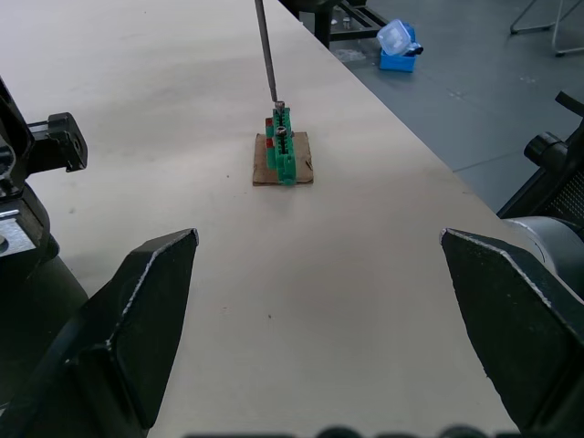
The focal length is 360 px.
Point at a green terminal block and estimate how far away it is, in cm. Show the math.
Pixel: (280, 157)
Edges: (265, 147), (293, 146)
Size in pixels = sqrt((293 - 265)^2 + (147 - 146)^2) = 28 px
True size: about 1.3 cm
Depth = focal length * true size / size in pixels = 360 * 1.3 / 28 = 16.7 cm
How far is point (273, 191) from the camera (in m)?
0.160
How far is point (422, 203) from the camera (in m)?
0.154
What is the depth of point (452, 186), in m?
0.161
